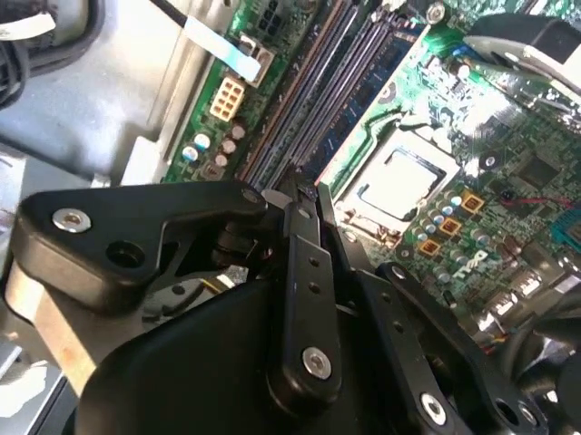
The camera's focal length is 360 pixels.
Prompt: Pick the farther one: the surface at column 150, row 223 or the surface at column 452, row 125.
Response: surface at column 452, row 125

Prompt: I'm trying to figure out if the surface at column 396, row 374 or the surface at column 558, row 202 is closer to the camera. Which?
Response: surface at column 396, row 374

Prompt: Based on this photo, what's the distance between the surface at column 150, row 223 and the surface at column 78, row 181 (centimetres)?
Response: 16.0

